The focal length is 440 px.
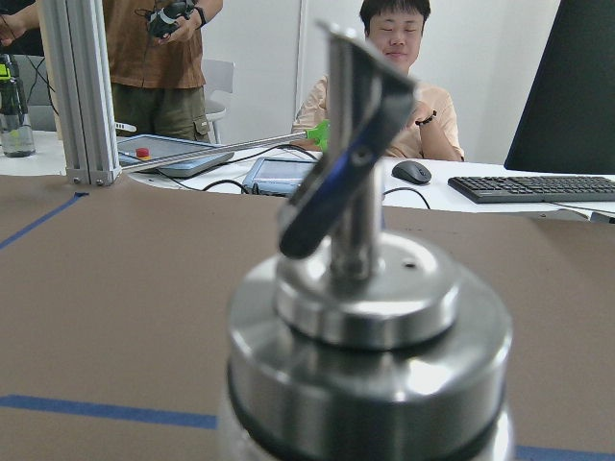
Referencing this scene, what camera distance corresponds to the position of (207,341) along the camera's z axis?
33.8 centimetres

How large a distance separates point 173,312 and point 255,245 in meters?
0.14

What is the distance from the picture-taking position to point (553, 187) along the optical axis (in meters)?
1.04

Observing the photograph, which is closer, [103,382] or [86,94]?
[103,382]

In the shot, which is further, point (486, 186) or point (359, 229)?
point (486, 186)

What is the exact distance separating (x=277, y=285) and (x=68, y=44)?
54.7 centimetres

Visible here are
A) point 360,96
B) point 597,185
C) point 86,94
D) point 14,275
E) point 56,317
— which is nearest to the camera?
point 360,96

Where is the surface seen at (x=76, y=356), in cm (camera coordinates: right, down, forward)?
(-16.4, 9.0, 31.4)

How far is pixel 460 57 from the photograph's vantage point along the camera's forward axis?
2326 mm

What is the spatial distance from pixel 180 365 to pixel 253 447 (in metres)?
0.19

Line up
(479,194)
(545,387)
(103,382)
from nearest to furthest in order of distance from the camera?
(103,382), (545,387), (479,194)

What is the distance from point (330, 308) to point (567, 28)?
666 millimetres

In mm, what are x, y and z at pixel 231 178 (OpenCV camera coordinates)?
(-179, -118, 1026)

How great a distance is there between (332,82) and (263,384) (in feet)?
0.29

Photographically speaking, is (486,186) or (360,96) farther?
(486,186)

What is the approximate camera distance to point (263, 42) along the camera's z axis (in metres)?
2.33

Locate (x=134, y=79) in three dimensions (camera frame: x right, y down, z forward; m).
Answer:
(-0.611, -0.525, 1.555)

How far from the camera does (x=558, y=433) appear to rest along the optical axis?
0.28 metres

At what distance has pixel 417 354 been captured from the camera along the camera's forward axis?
127 mm

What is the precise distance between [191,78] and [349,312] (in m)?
1.67

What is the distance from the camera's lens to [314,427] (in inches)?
4.81

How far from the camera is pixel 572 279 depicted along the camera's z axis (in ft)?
1.52

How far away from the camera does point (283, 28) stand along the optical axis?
7.541ft
